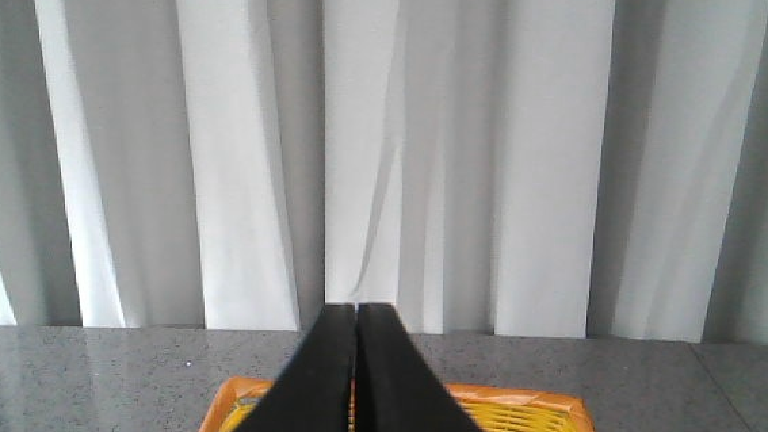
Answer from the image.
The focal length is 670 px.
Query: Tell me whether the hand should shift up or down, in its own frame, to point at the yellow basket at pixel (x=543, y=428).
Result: It's down in the gripper's frame.
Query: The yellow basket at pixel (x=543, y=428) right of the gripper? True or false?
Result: true
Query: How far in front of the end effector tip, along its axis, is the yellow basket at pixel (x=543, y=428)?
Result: Something like 315 millimeters.
